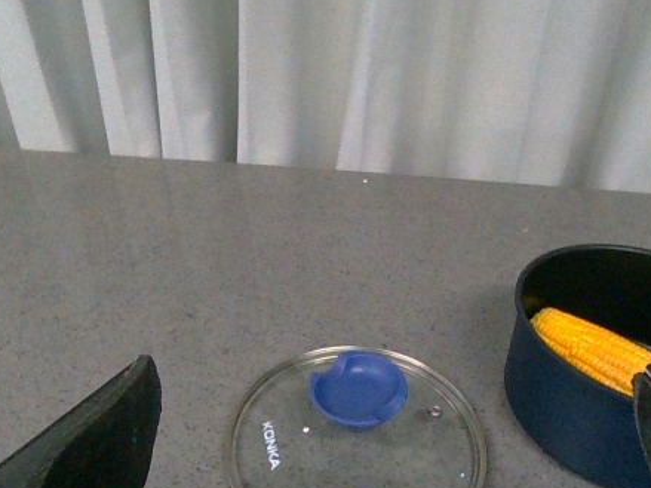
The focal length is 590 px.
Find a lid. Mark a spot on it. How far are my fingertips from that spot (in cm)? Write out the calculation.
Where the fingertips would meet: pixel (388, 381), depth: about 10.2 cm
Lid: pixel (356, 448), depth: about 38.5 cm
Ahead = object depth - fingertip depth = 38.5 - 10.2 = 28.3 cm
Right of the fingertips: about 0.4 cm
Down from the fingertips: about 10.4 cm
Straight-line distance = sqrt(ahead^2 + right^2 + down^2) = sqrt(28.3^2 + 0.4^2 + 10.4^2) = 30.2 cm
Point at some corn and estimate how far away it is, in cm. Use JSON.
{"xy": [602, 355], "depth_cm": 37.6}
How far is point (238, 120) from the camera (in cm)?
75.6
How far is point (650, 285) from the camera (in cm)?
44.5
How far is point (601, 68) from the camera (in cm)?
66.4
